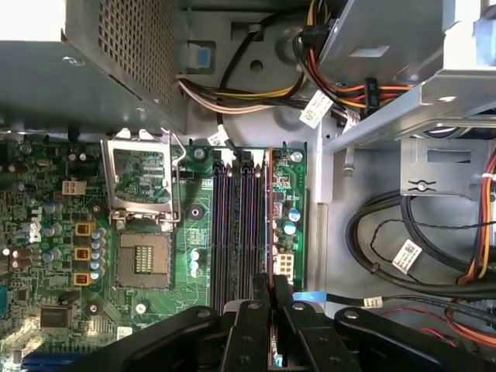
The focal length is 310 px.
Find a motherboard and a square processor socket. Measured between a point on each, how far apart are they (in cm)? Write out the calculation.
Motherboard: at (88, 279), depth ≈ 22.4 cm
Square processor socket: at (143, 253), depth ≈ 22.8 cm
Offset across the image ≈ 4.3 cm
Depth offset = 22.8 - 22.4 = 0.4 cm
Distance = sqrt(offset across the image^2 + depth offset^2) = sqrt(4.3^2 + 0.4^2) = 4.3 cm
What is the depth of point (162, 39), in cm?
17.7
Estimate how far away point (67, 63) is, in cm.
10.2
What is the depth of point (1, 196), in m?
0.23
